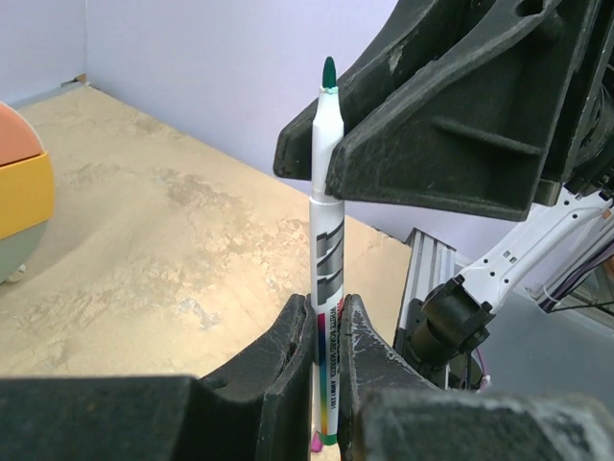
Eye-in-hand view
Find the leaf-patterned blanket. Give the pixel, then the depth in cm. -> not visible
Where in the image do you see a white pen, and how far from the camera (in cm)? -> column 326, row 240, 11 cm
